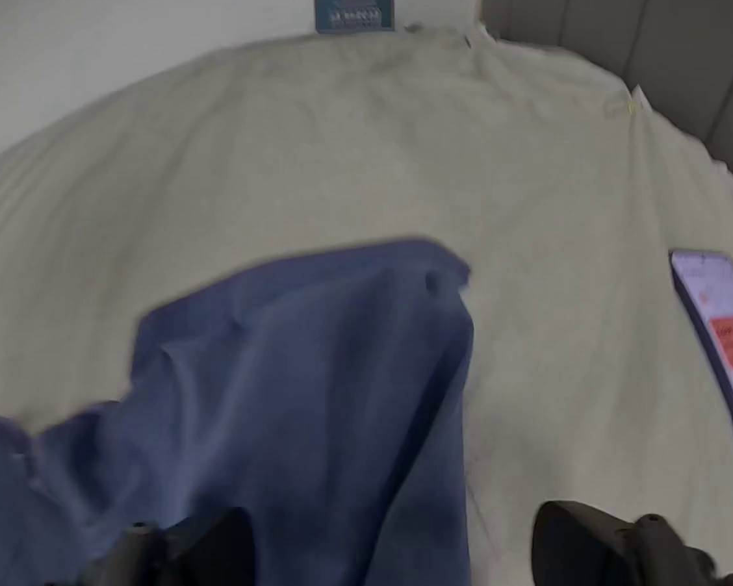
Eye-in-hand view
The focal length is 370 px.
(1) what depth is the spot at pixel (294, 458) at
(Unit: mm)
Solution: 164 millimetres
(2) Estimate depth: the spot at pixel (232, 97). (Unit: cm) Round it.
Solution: 40 centimetres
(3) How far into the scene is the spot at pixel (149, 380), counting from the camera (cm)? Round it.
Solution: 20 centimetres
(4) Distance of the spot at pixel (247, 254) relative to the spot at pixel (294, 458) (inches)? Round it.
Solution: 4 inches
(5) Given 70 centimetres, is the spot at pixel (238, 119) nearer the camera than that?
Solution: Yes
